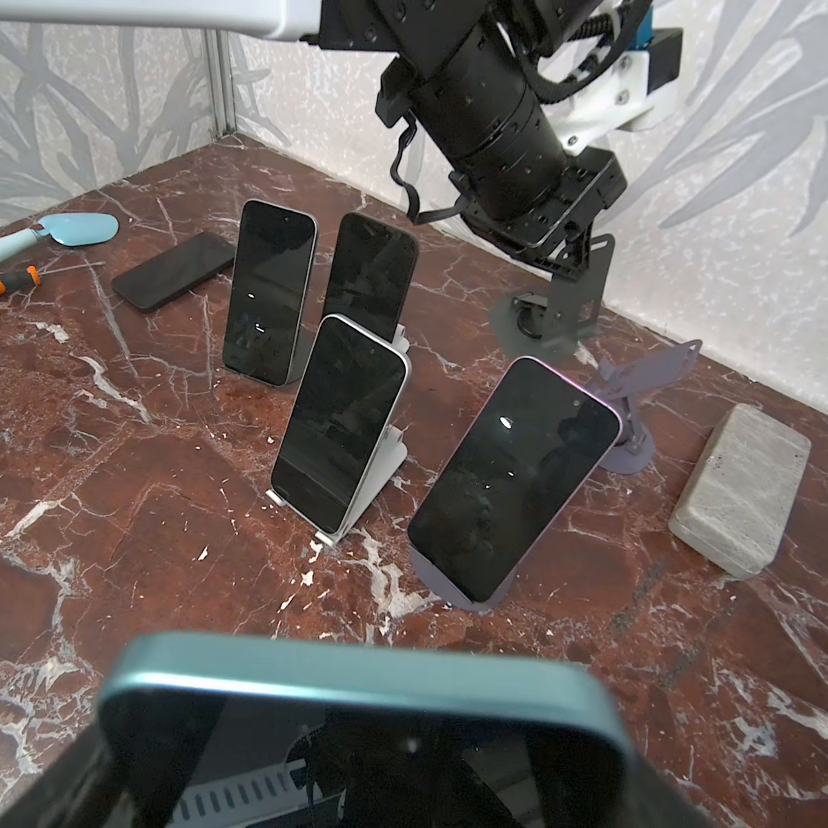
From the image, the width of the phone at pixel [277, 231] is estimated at 2.7 in.
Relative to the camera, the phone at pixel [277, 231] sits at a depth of 15.7 in.
